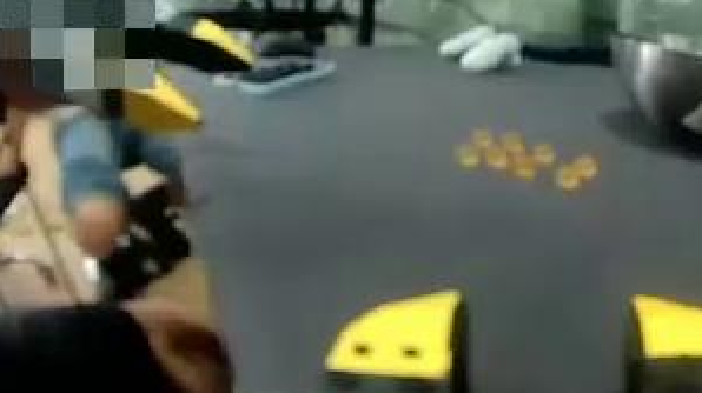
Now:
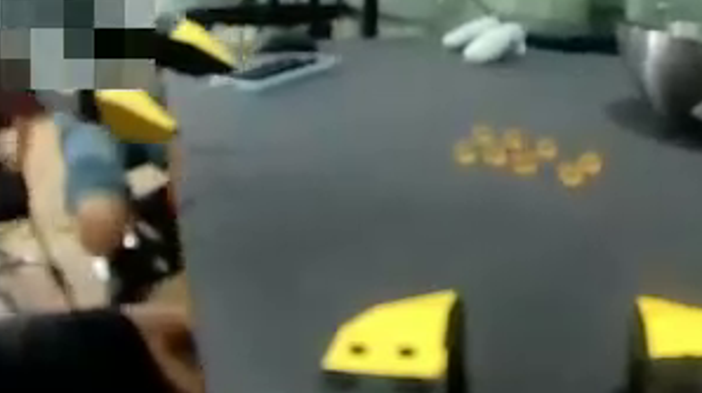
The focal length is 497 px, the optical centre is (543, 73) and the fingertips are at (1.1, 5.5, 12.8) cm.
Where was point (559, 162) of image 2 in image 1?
[557, 166]
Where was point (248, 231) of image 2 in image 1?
[255, 231]
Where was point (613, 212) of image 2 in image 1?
[609, 217]
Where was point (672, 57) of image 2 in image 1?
[664, 69]
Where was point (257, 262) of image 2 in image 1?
[266, 261]
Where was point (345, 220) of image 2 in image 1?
[357, 218]
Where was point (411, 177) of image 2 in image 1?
[413, 181]
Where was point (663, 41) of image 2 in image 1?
[655, 53]
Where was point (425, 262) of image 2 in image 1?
[428, 263]
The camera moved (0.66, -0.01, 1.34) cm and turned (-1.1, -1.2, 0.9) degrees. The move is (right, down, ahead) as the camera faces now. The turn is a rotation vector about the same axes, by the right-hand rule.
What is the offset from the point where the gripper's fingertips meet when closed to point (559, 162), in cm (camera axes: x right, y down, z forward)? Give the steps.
In image 1: (557, 166)
Lens distortion: too large to triangulate
Depth ≈ 34.0 cm
Right of the camera = (x - centre x) × depth / focal length = (559 - 543) × 34.0 / 497 = 1.1 cm
Down from the camera = (y - centre y) × depth / focal length = (162 - 73) × 34.0 / 497 = 6.1 cm
Offset = (right, down, depth) - fingertips = (1.1, 6.1, 34.0) - (1.1, 5.5, 12.8) = (0.0, 0.6, 21.2) cm
Between the fingers? no
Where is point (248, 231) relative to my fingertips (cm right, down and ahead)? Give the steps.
In image 1: (255, 231)
Lens distortion: too large to triangulate
Depth ≈ 20.1 cm
Right of the camera ≈ -14.3 cm
Down from the camera ≈ 7.7 cm
Offset = (right, down, depth) - fingertips = (-14.3, 7.7, 20.1) - (1.1, 5.5, 12.8) = (-15.4, 2.2, 7.3) cm
Between the fingers? no
